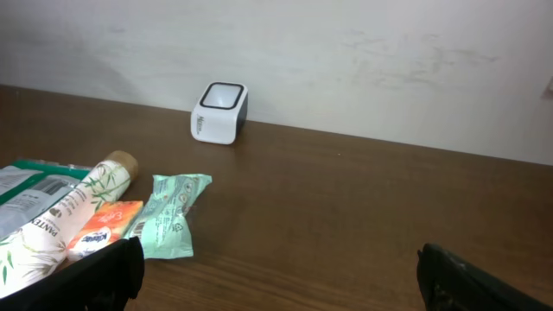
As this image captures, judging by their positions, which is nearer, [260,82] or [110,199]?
[110,199]

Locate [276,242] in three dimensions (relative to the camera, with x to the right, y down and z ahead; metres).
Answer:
(0.002, 0.105, 0.334)

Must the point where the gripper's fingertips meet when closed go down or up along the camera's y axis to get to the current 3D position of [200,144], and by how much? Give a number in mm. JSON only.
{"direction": "up", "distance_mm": 54}

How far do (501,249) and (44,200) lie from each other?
577mm

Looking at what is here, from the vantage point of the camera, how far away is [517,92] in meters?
0.505

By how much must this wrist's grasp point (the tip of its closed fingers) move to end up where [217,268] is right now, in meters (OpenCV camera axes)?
(-0.060, 0.086, 0.203)

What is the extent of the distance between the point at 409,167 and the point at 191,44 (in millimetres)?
518

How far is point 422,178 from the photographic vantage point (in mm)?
477

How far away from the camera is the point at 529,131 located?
0.529 meters

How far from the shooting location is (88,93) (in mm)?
748

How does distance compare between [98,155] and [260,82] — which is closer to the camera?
[98,155]

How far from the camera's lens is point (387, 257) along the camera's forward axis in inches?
12.74

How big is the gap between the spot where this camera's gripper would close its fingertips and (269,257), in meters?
0.233

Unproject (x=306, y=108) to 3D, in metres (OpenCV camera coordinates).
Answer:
(0.071, -0.101, 0.617)

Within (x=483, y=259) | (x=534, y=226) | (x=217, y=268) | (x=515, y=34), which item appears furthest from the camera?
(x=515, y=34)

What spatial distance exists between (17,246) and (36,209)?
0.317ft

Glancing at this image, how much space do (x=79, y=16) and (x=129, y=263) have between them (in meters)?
0.790

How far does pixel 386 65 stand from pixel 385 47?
0.034 m

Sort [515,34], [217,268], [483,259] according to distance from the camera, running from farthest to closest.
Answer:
[515,34], [483,259], [217,268]

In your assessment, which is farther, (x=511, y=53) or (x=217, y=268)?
(x=511, y=53)

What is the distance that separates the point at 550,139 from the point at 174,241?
681mm

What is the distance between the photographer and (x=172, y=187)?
347 millimetres

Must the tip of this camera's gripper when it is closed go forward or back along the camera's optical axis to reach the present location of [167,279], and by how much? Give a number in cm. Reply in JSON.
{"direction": "forward", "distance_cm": 18.7}

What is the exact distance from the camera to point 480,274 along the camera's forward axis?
71 millimetres

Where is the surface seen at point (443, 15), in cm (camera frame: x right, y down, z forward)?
(29.4, -24.0, 48.1)

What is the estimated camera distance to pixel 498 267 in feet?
1.046

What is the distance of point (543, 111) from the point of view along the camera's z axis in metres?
0.510
